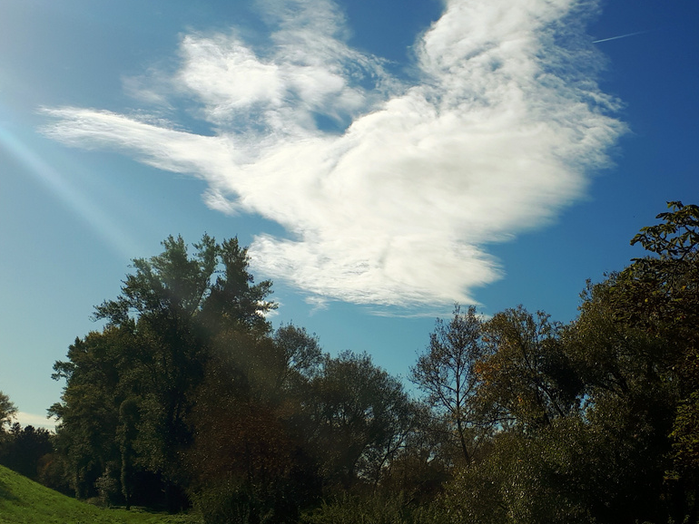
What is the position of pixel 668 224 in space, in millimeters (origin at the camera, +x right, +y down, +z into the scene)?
(4407, -509, 8174)

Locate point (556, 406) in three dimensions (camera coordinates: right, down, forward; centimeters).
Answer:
(899, 630, 2638)

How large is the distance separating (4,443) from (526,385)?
7819 centimetres

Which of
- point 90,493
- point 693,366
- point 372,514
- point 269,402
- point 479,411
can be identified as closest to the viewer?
point 693,366

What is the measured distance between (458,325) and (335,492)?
1308cm

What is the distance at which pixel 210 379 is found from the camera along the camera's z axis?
4690 centimetres

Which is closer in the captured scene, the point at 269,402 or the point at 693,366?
the point at 693,366

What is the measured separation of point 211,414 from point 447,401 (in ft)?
47.4

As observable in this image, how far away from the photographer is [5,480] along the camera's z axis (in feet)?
134

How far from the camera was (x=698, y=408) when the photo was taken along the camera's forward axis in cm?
895

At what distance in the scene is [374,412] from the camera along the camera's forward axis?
50.1 m

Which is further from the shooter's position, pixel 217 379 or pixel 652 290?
pixel 217 379

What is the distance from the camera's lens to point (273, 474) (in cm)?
3614

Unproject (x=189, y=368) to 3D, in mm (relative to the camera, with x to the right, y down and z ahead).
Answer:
(-11752, 8242, 52055)

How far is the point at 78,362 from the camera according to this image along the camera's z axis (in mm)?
69586

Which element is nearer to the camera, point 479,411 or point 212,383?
point 479,411

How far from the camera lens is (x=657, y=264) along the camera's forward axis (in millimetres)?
8661

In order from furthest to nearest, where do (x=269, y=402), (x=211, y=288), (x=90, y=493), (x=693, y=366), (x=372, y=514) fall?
(x=90, y=493) → (x=211, y=288) → (x=269, y=402) → (x=372, y=514) → (x=693, y=366)

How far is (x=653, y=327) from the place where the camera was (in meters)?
9.56

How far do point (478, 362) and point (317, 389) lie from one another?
62.9ft

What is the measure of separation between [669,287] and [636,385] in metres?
12.9

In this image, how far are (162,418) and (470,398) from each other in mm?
28124

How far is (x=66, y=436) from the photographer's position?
71.1 m
